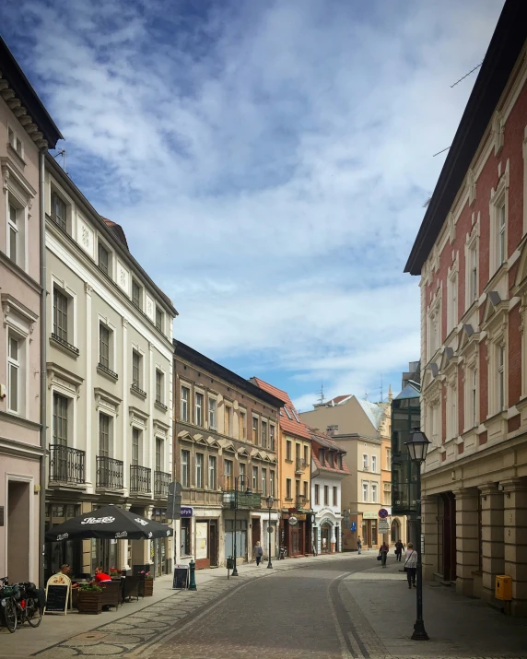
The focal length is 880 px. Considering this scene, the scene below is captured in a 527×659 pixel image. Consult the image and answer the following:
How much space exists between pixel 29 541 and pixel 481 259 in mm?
13880

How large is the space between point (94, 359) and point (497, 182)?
12972mm

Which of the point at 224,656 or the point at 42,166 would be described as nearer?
the point at 224,656

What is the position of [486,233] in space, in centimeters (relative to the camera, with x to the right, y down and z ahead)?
(598, -256, 2348)

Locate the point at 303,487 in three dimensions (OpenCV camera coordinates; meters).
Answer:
(2.91, 11.45, 63.78)

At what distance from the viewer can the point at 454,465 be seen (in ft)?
89.2

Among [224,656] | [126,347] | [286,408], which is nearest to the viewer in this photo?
[224,656]

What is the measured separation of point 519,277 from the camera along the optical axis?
1884cm

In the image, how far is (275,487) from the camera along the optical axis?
57500 mm

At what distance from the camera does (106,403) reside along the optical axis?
2823 centimetres

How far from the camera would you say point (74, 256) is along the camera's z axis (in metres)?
25.0

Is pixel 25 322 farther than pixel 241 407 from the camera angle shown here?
No

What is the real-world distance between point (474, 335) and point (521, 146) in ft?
21.1

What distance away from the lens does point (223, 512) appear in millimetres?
46656

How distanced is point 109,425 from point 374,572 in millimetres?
18877

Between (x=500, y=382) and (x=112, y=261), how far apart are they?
14009 millimetres

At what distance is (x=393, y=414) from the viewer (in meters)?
44.8

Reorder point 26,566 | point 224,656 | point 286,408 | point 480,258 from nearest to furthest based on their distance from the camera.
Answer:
point 224,656 < point 26,566 < point 480,258 < point 286,408

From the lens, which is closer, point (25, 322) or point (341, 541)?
point (25, 322)

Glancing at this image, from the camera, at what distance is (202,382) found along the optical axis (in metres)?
44.0

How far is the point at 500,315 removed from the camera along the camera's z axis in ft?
67.5

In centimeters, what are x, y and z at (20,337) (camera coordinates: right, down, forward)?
(-567, 19, 2048)

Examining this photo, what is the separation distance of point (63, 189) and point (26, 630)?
11989 millimetres
